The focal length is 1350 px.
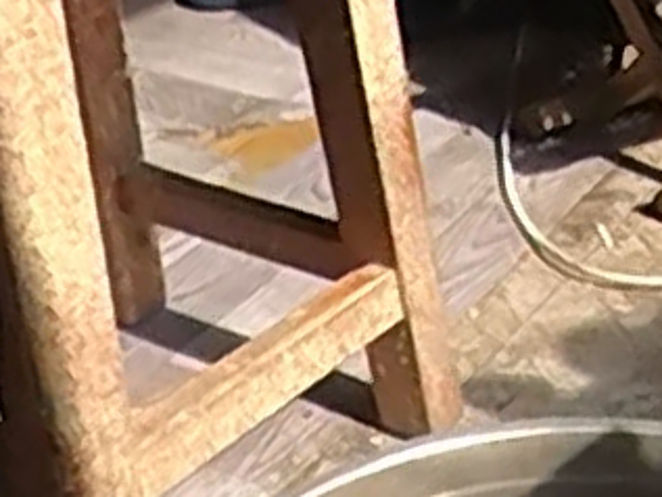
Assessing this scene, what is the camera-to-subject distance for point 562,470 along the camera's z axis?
632 millimetres

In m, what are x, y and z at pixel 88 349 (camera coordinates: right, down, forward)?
(-0.112, 0.048, 0.646)

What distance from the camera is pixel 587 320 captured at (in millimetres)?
1040

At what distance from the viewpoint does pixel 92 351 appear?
2.124 feet

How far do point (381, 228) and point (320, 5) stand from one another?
14.0 centimetres

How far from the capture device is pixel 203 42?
1.708 m

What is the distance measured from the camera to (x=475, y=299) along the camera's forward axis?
1077 mm

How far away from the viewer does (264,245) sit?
0.934 meters

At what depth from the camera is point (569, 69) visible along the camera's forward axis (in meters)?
1.483

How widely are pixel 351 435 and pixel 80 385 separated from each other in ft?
1.041

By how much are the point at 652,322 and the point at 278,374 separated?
383 mm

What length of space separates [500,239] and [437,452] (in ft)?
1.828

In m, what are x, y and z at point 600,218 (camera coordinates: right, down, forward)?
(0.239, -0.027, 1.187)

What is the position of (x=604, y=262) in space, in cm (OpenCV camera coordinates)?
(23.1, 1.1, 112.4)

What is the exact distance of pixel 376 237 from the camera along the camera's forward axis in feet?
2.739

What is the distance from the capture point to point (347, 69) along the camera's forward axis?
78.4cm

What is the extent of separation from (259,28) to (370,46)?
93.8 cm
